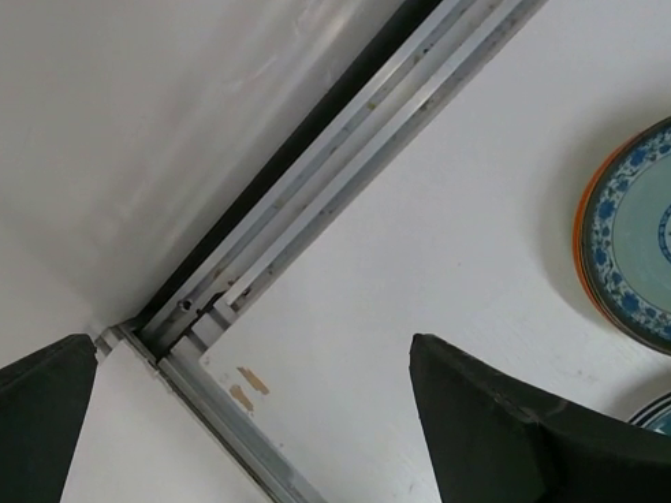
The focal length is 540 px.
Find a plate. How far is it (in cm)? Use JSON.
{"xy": [640, 211], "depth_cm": 32.4}
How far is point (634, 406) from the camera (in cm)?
36.0
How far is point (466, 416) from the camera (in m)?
0.108
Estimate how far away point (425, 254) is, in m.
0.390
